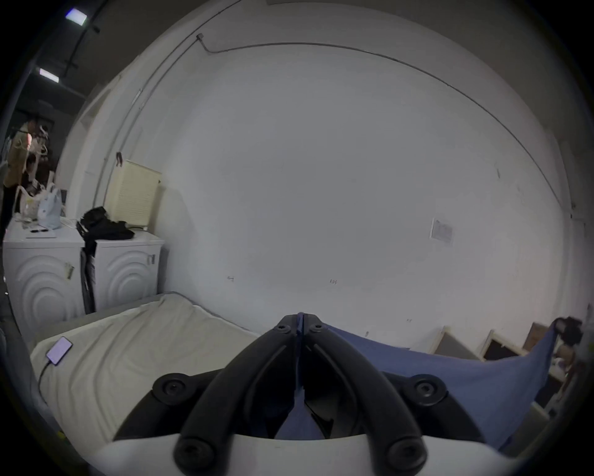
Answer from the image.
How far would I have to move to get from the point at (276,86) to the point at (174,186) in a straight line in mm?

1176 mm

Depth-wise, which is further back, the point at (191,291) or the point at (387,211)?

The point at (191,291)

how far the point at (387,211) from the point at (231,305)
Give it in mm.

1200 mm

Is the point at (231,305) nearer than 600 mm to the camera or not?

No

What's the distance from my viewpoint to the point at (227,127) in mm?

1137 mm

